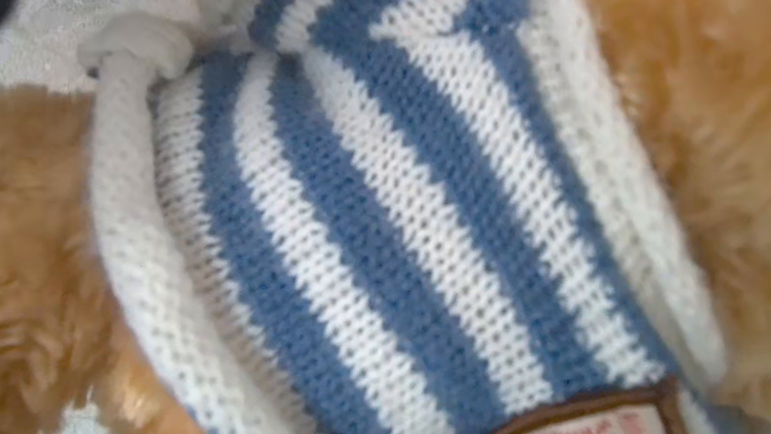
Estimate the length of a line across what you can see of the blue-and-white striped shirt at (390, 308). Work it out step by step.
Real size ≈ 6.8 cm
Opposite edges: (186, 408), (657, 180)
Size in pixels = √((657 − 186)² + (408 − 180)²) = 523 px
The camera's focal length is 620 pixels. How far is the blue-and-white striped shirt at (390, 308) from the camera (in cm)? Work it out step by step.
Depth = focal length × real size / size in pixels = 620 × 6.8 / 523 = 8.1 cm
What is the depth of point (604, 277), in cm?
8.3
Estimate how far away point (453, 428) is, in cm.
8.6
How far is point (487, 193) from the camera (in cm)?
8.6
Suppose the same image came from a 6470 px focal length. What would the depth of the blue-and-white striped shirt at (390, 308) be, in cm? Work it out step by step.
Depth = focal length × real size / size in pixels = 6470 × 6.8 / 523 = 84.1 cm
